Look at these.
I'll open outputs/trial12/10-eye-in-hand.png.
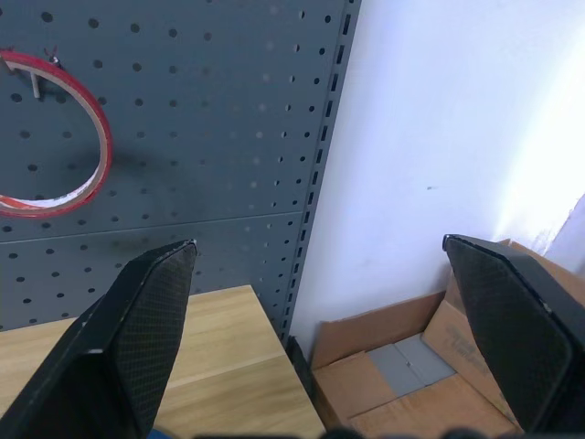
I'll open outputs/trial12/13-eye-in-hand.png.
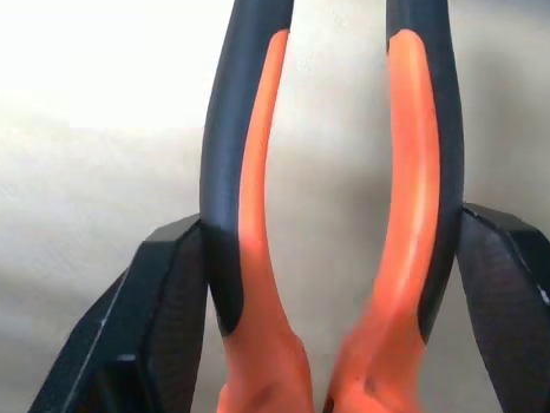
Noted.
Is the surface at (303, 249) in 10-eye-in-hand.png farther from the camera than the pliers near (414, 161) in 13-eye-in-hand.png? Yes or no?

yes

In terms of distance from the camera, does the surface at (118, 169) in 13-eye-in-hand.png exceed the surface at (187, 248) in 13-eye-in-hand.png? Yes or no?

yes

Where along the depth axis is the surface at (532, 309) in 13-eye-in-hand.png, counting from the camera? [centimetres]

~6.8 centimetres

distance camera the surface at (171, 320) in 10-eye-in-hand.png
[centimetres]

~8.4 centimetres

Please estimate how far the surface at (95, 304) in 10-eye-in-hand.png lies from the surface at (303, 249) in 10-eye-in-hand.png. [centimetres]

~41.6 centimetres

